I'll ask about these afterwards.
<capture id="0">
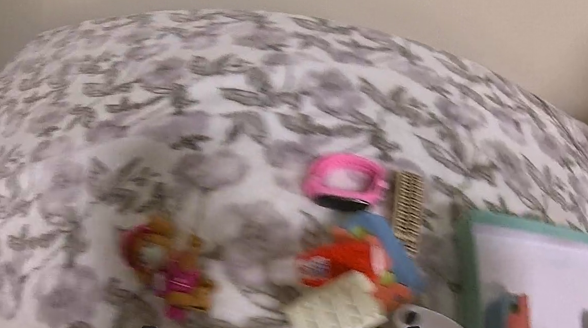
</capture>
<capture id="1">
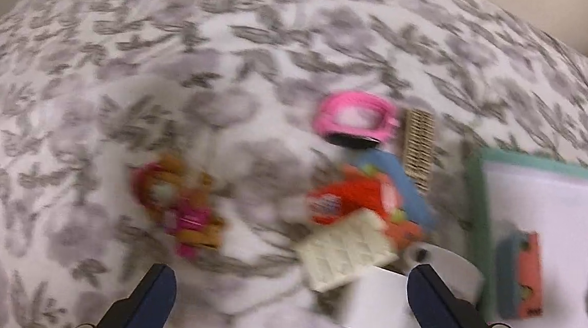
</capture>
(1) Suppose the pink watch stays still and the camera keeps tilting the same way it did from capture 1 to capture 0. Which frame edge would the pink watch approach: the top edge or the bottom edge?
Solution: The bottom edge.
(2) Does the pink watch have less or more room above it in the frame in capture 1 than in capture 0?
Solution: Less.
